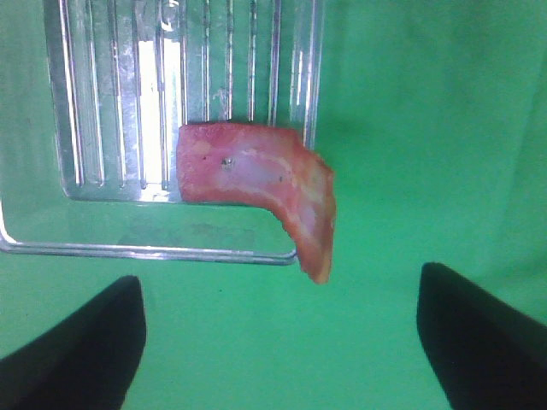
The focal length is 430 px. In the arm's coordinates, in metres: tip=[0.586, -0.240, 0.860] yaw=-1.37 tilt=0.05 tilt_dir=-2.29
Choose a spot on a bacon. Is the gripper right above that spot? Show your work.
Bacon: at (257, 166)
Going straight down, the gripper lands at: (264, 173)
Error right in the picture ≈ -0.004 m
Error up in the picture ≈ 0.003 m
Picture right, in the arm's axes = (cos(yaw), sin(yaw)) = (cos(-1.37), sin(-1.37)) = (0.199, -0.980)
Picture up, in the arm's axes = (-sin(yaw), cos(yaw)) = (0.980, 0.199)
Move = error right × picture right + error up × picture up = -0.004 × (0.199, -0.980) + 0.003 × (0.980, 0.199) = (0.002, 0.005) m
Goal = tip + move = (0.586, -0.240) + (0.002, 0.005) = (0.588, -0.235) m
Distance to move = √(0.002² + 0.005²) = 0.005 m
Lined up (within 0.02 m)? 0.005 < 0.02, so yes
